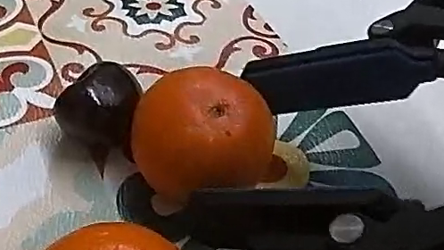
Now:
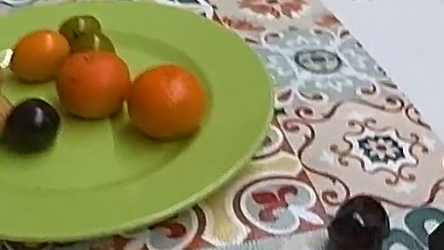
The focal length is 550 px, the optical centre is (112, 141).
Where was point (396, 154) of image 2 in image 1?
[174, 11]
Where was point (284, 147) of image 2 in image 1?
[22, 17]
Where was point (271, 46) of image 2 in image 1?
out of view
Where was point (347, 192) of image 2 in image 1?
[96, 63]
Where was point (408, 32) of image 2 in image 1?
out of view
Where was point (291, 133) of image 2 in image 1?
out of view
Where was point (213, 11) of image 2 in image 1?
out of view
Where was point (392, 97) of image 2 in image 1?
out of view
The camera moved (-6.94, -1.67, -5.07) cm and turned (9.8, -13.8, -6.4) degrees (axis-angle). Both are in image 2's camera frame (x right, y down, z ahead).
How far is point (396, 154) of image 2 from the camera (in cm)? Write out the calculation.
In image 1: (174, 11)
Lens distortion: too large to triangulate
Depth ≈ 26.6 cm
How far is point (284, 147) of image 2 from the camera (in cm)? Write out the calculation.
In image 1: (22, 17)
Lens distortion: too large to triangulate
Depth ≈ 27.9 cm
